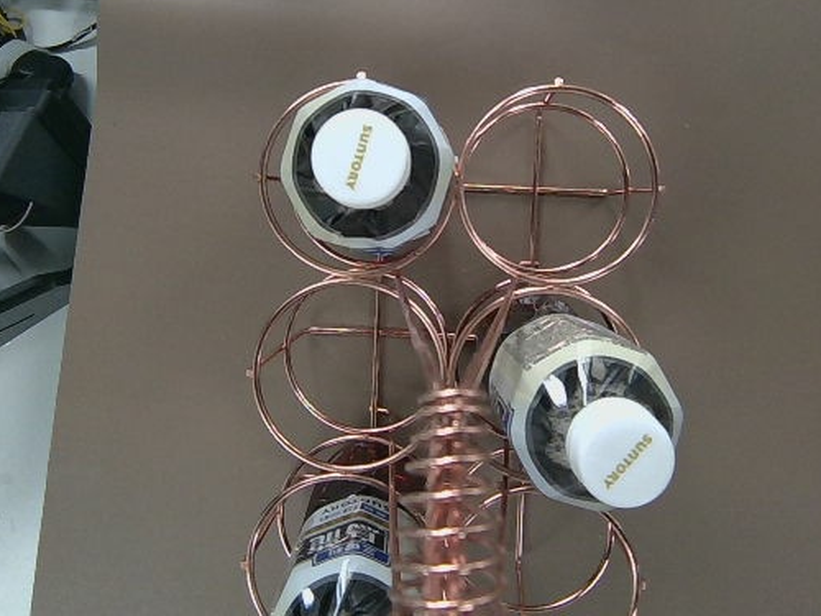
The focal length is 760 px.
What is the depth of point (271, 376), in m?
0.456
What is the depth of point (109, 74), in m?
0.454
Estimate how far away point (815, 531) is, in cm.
44.2
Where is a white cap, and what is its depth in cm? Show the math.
Pixel: (618, 447)
Opposite edges: (583, 481), (657, 422)
Span in pixels = sqrt((657 - 583)^2 + (481 - 422)^2) = 95 px
Actual span: about 3.1 cm
Depth = focal length * actual span / span in pixels = 760 * 3.1 / 95 = 24.8 cm
